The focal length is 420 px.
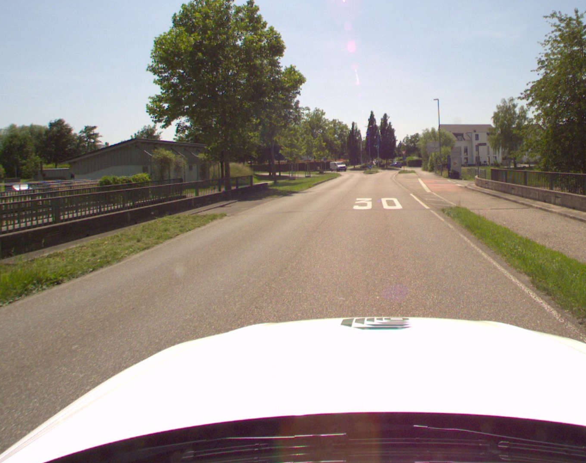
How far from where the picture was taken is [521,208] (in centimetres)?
1200

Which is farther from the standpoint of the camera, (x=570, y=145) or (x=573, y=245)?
(x=570, y=145)

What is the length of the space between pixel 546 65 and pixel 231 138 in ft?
68.5

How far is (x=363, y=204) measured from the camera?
48.1 feet

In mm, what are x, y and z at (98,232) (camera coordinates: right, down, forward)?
(-4524, -73, 11207)

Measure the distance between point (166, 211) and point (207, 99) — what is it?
39.4ft

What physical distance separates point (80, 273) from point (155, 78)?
2350cm

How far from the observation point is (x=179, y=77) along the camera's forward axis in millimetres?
25398

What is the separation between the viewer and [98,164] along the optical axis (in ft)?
111

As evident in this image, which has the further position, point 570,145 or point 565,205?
point 570,145

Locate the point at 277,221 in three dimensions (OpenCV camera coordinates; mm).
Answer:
(-336, -286, 11304)

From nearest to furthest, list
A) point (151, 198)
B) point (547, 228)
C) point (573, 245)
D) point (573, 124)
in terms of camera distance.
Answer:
point (573, 245) → point (547, 228) → point (151, 198) → point (573, 124)

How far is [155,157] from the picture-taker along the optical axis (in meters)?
33.7

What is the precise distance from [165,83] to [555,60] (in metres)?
24.2

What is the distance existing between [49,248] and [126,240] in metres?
1.34

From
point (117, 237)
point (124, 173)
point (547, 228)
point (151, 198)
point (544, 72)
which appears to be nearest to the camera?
point (547, 228)

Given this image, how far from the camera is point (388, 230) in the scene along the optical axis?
8.97m

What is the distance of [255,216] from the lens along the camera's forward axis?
13.0 metres

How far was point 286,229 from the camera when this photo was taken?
9672 mm

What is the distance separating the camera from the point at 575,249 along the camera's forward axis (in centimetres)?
668

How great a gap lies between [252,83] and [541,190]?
21.1 meters

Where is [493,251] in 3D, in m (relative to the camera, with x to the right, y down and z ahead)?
(3.30, 0.36, 6.52)

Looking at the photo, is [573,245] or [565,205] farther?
[565,205]
